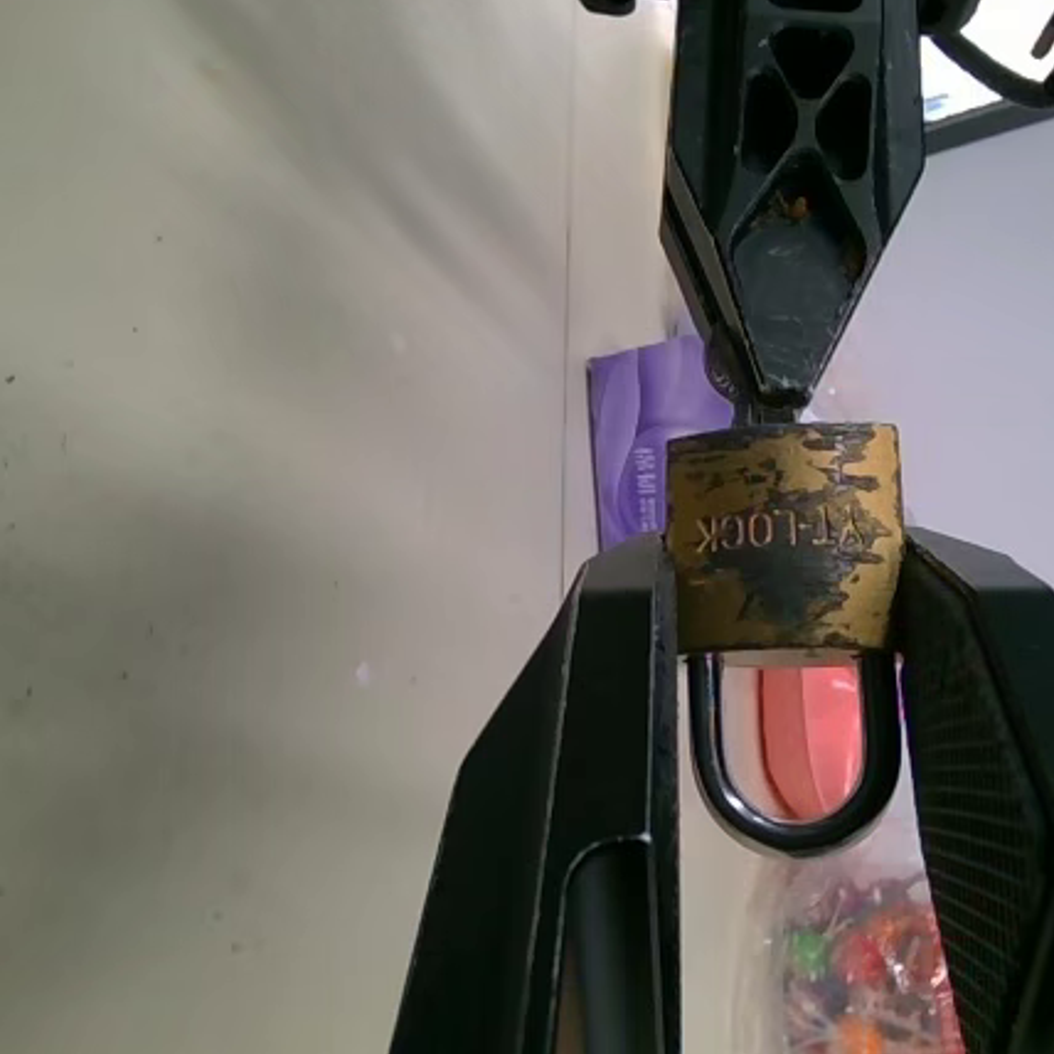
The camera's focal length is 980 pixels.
Tell me how wide the brass padlock is. 24 millimetres
So how far away from us is the brass padlock in this picture? 95 millimetres
